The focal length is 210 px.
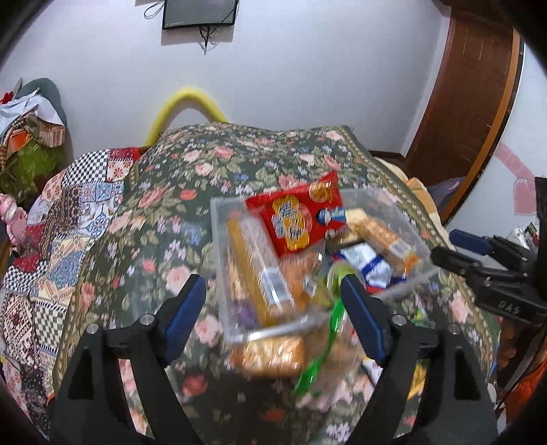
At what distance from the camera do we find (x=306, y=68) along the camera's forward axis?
1.11 metres

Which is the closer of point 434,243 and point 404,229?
point 404,229

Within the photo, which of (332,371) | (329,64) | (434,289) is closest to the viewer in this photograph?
(332,371)

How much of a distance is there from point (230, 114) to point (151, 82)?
0.57m

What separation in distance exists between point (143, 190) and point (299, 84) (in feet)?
4.19

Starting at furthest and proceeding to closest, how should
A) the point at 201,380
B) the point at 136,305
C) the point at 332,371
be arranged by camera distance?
the point at 136,305
the point at 201,380
the point at 332,371

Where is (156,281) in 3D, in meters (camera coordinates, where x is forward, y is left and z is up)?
(0.223, 0.147, -0.075)

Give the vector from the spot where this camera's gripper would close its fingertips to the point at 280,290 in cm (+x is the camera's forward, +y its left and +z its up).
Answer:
(4.8, -0.5, -2.7)

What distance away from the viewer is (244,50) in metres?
0.93

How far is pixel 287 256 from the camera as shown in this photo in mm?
241

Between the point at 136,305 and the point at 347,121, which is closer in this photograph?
the point at 136,305

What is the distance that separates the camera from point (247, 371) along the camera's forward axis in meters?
0.13

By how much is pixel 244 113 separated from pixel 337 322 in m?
1.39

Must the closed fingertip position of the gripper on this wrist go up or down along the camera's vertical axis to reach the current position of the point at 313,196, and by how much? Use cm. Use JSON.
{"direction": "up", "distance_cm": 6.2}

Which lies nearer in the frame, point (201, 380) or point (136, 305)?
point (201, 380)

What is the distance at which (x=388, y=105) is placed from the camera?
1477 millimetres

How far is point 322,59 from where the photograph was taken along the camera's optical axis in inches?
42.35

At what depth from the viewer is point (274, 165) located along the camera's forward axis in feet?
1.31

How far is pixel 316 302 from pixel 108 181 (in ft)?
2.51

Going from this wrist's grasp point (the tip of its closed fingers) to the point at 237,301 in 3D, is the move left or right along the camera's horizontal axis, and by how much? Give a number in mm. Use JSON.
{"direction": "left", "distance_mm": 35}

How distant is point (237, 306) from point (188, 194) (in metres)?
0.21

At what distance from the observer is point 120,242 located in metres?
0.25

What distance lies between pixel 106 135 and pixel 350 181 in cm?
144.0

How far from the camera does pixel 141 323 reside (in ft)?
0.21

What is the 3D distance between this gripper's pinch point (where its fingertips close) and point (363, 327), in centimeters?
6.6

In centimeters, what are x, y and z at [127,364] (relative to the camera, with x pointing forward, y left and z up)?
(14.7, 16.3, -15.8)

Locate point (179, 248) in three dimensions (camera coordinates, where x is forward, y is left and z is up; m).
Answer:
(0.261, 0.128, -0.037)
